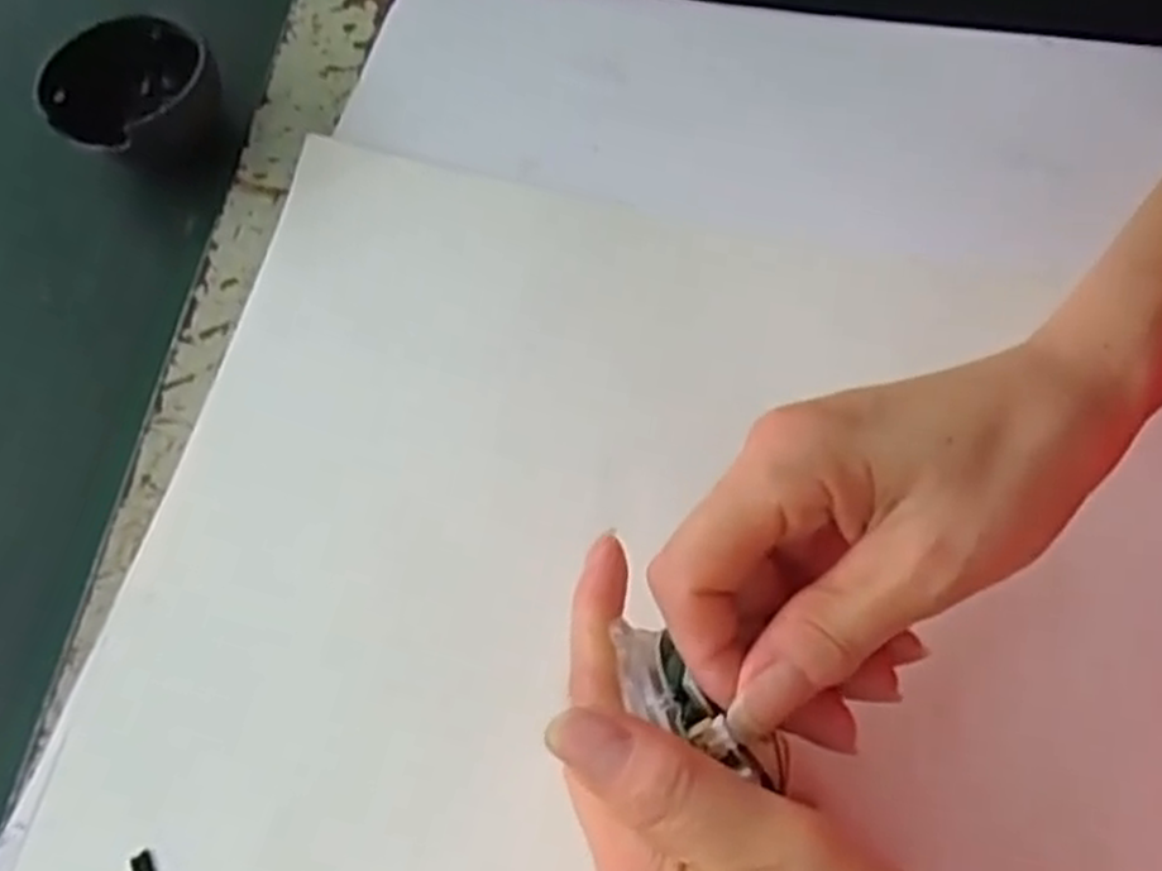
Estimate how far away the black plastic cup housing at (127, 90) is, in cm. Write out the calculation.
Endpoints: (34, 90), (221, 91)
Actual size ≈ 7.1 cm
Size in the image = √((221 - 34)² + (91 - 90)²) = 187 px
Focal length ≈ 990 px
Distance from the camera = focal length × actual size / size in the image = 990 × 7.1 / 187 = 37.6 cm
